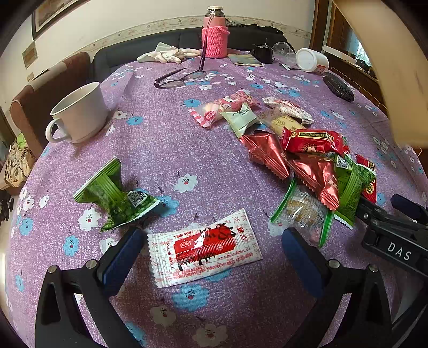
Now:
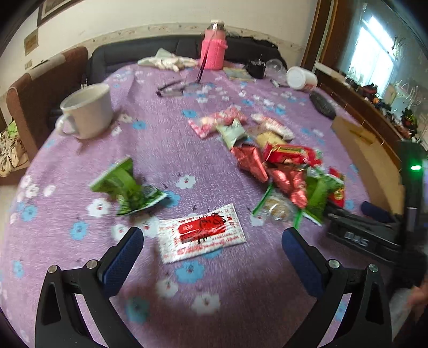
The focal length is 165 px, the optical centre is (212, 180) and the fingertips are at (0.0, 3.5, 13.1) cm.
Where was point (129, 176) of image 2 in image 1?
[112, 182]
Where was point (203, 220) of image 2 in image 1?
[205, 235]
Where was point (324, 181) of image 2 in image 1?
[356, 173]
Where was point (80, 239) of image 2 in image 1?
[72, 255]
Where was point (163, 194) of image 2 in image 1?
[155, 201]
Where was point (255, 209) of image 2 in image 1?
[274, 214]
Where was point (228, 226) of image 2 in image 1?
[238, 240]
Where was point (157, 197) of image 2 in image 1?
[149, 205]
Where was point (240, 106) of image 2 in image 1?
[248, 90]
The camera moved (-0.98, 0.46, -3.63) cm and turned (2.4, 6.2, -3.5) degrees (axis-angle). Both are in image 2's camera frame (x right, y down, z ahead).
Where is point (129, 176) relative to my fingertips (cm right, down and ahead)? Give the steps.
Match in image 1: (112, 182)
Lens distortion: too large to triangulate
Estimated depth: about 12.8 cm
Right of the camera: about -7.1 cm
Down from the camera: about -0.3 cm
Offset = (right, down, depth) - fingertips = (-7.1, -0.3, 12.8) - (0.0, 3.5, 13.1) = (-7.1, -3.8, -0.3) cm
Would closing now pinch that exact spot? no
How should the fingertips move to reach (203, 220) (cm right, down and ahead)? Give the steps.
Match in image 1: (205, 235)
Lens distortion: small
Without the rotation = (205, 235) rotated by (-2.4, -6.2, 3.5) degrees = (183, 242)
Parallax in y = 242 - 220 = 22 px
Pixels from centre = 242 - 180 = 62 px
Depth = (focal length * move down - pixels from centre * move ahead) / parallax = (165 * 0.46 - 62 * (-3.63)) / 22 = (75.9 - (-225.06)) / 22 = 300.96 / 22 = 13.7 cm
Right of the camera: about -0.8 cm
Down from the camera: about 3.5 cm
Offset = (right, down, depth) - fingertips = (-0.8, 3.5, 13.7) - (0.0, 3.5, 13.1) = (-0.8, 0.0, 0.6) cm
Would closing now pinch that exact spot? maybe
